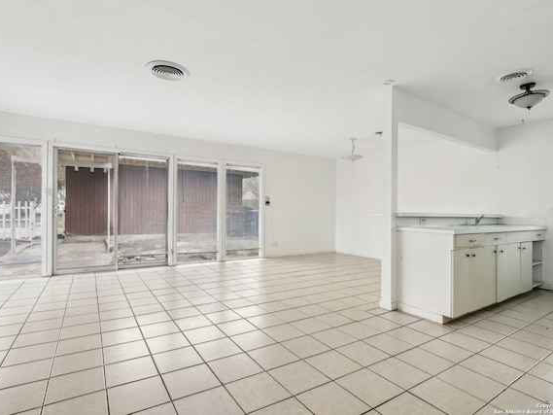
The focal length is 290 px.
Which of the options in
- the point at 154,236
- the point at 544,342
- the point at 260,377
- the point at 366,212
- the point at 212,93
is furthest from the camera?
the point at 366,212

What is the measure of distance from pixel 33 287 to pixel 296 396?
4.24 meters

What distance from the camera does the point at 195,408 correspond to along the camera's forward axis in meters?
1.64

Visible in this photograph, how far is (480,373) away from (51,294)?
4675 mm

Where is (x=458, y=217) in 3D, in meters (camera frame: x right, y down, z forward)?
(2.66, 0.14, 4.35)

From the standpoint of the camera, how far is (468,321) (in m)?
3.15

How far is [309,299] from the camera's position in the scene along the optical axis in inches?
146

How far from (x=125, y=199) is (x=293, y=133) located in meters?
3.41

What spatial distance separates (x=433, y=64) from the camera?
291 cm

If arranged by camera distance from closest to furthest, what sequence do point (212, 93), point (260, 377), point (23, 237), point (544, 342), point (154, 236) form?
point (260, 377), point (544, 342), point (212, 93), point (23, 237), point (154, 236)

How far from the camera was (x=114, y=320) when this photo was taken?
291 centimetres

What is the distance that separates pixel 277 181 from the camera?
7029mm

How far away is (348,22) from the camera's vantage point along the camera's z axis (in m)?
2.26

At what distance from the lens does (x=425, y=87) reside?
3.44 m

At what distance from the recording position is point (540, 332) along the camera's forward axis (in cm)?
286

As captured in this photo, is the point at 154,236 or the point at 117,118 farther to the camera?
the point at 154,236

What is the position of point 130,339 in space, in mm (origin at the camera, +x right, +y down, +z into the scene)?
(-1279, 1156, 2486)

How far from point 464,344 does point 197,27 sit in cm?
348

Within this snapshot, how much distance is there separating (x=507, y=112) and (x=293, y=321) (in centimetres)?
419

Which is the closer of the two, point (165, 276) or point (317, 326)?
point (317, 326)

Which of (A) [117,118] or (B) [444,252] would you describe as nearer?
(B) [444,252]

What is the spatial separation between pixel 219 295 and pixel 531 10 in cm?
401

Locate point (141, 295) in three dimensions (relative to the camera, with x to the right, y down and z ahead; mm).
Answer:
(-1777, 1160, 3732)
